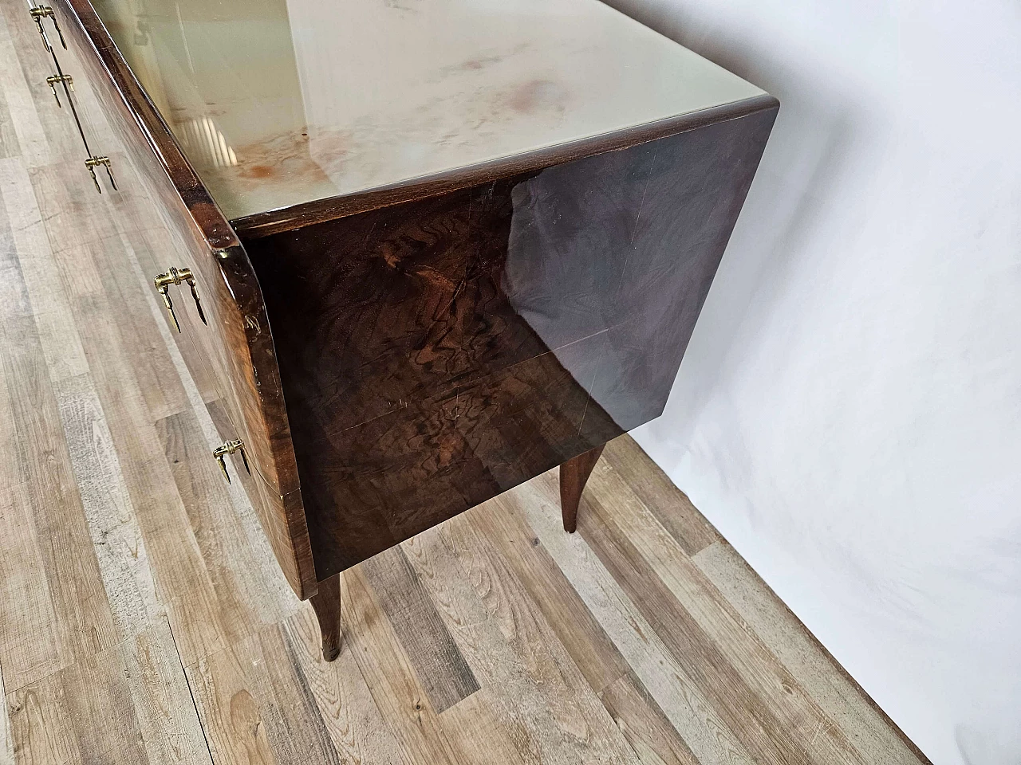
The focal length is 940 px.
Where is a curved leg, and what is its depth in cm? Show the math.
Pixel: (576, 484)
Edges: (564, 529), (589, 449)
Span in pixels = √((589 − 564)² + (529 − 449)²) = 84 px
Actual span ≈ 11.5 cm
Depth = focal length × actual span ÷ span in pixels = 940 × 11.5 ÷ 84 = 128.7 cm
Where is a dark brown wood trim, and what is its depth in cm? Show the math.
Pixel: (487, 168)
Edges: (232, 225), (778, 102)
Span in pixels = √((778 − 232)² + (225 − 102)²) = 560 px
Actual span ≈ 44.0 cm
Depth = focal length × actual span ÷ span in pixels = 940 × 44.0 ÷ 560 = 73.9 cm
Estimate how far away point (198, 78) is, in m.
0.805
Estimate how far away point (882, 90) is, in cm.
91.8
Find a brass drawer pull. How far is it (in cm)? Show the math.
Pixel: (178, 280)
Edges: (167, 270), (203, 323)
Span in pixels = √((203 − 167)² + (323 − 270)²) = 64 px
Actual span ≈ 5.3 cm
Depth = focal length × actual span ÷ span in pixels = 940 × 5.3 ÷ 64 = 77.8 cm
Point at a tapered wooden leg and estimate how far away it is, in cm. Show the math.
Pixel: (329, 615)
Edges: (327, 579), (330, 660)
Span in pixels = √((330 − 327)² + (660 − 579)²) = 81 px
Actual span ≈ 9.5 cm
Depth = focal length × actual span ÷ span in pixels = 940 × 9.5 ÷ 81 = 110.2 cm
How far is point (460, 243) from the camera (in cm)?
77.0
